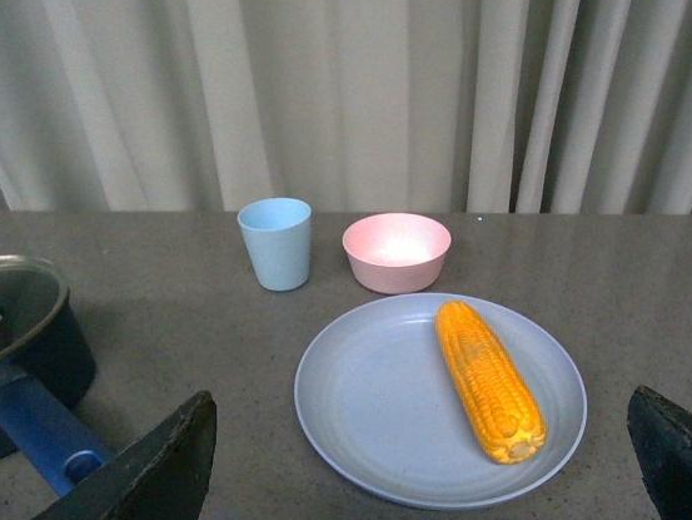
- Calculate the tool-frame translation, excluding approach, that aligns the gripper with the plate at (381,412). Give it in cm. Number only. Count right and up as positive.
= -0.7, -21.3
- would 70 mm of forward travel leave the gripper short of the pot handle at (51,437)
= yes
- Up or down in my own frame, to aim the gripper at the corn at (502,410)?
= down
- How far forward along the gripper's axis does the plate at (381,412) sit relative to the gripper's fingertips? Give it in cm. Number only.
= 21.9
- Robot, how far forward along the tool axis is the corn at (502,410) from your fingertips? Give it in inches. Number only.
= 7.0
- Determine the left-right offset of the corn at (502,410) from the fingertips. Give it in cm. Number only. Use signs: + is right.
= +7.5
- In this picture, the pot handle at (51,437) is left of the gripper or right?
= left
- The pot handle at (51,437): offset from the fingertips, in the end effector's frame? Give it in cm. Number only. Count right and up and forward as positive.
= -19.2, -14.0, +12.1
